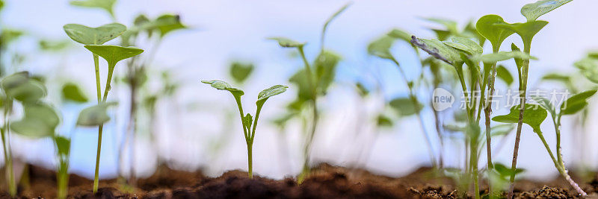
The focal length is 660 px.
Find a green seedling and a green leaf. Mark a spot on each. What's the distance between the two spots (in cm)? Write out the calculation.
Green seedling: at (112, 62), depth ≈ 22.3 cm
Green leaf: at (93, 33), depth ≈ 22.1 cm
Gap in the image plane ≈ 1.1 cm
Depth gap = 22.3 − 22.1 = 0.2 cm
Straight-line distance = √(gap in the image plane² + depth gap²) = √(1.1² + 0.2²) = 1.1 cm
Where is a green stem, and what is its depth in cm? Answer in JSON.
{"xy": [314, 116], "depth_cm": 27.7}
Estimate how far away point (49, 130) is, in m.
0.231
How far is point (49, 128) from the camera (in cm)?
23.1
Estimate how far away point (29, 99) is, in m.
0.242
